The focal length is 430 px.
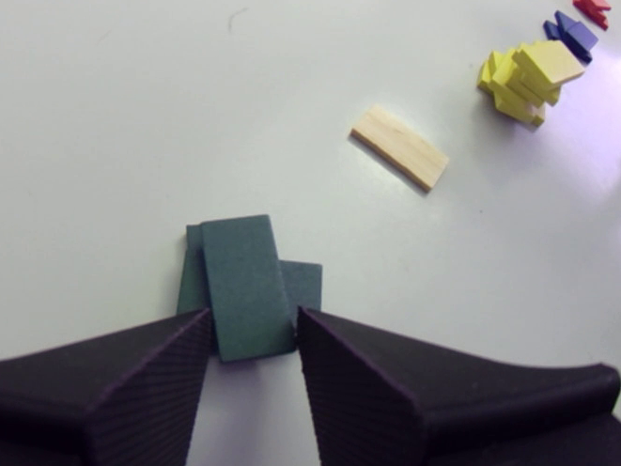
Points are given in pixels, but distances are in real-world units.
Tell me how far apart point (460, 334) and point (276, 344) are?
0.07 m

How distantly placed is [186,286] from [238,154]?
0.177ft

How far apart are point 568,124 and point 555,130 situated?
0.69 inches

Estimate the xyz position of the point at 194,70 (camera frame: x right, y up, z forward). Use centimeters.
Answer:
(-4.8, 6.9, 16.7)

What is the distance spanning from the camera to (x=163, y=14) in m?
0.18

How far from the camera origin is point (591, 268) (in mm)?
173

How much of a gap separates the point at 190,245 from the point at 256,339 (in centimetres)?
3.6

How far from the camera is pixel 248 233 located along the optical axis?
0.441ft

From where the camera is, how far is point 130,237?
0.436ft

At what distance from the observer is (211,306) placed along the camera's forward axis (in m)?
0.13

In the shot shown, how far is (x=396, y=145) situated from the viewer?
6.60 inches

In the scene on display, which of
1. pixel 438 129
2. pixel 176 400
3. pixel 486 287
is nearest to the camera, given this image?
pixel 176 400

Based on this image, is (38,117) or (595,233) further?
(595,233)

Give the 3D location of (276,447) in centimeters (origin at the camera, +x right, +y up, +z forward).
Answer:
(-0.8, -6.5, 11.7)

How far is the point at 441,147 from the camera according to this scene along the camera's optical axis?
0.18 m

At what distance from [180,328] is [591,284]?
0.18 metres

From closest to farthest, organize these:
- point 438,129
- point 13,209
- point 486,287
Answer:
point 13,209 → point 486,287 → point 438,129

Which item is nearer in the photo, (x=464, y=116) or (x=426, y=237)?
(x=426, y=237)

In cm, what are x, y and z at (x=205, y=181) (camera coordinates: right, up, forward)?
(-3.7, 1.8, 14.7)

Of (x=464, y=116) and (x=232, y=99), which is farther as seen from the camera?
(x=464, y=116)

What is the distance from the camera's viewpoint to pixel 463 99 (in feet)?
0.64

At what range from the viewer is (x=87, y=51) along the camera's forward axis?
0.16 m

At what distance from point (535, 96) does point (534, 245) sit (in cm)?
7.1
